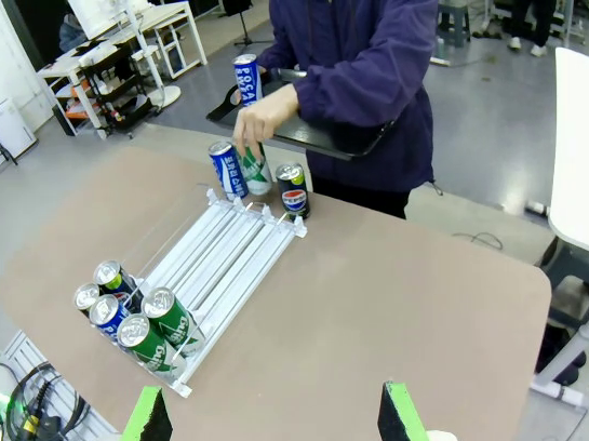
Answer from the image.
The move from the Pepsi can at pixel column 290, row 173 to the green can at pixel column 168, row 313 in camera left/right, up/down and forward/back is 6.8 in to the left, 9.2 in down and 6.4 in back.
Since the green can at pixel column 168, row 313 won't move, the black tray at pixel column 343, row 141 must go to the left in the image to meet it.
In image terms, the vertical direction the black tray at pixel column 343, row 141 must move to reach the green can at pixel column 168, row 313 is down.
